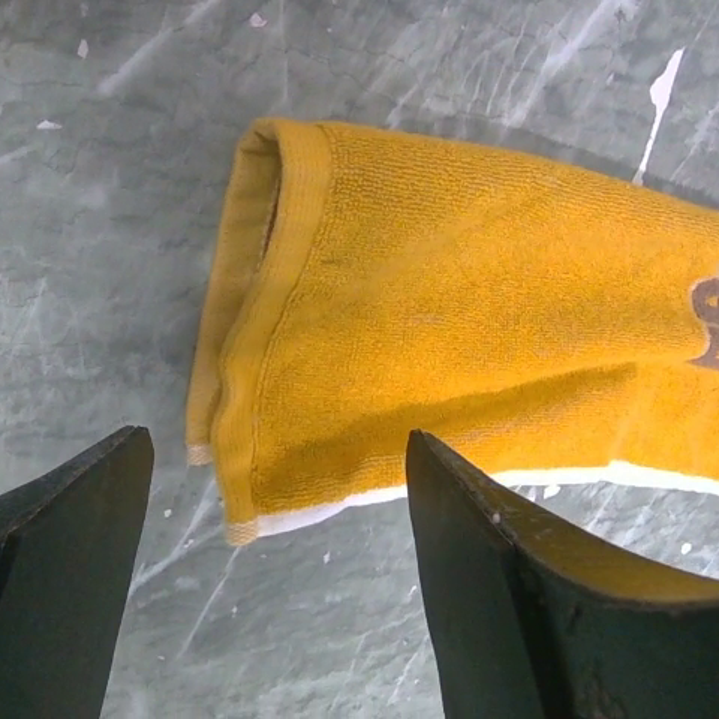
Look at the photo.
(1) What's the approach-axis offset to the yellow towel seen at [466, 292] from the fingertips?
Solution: 7.0cm
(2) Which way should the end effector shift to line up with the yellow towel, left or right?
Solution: Right
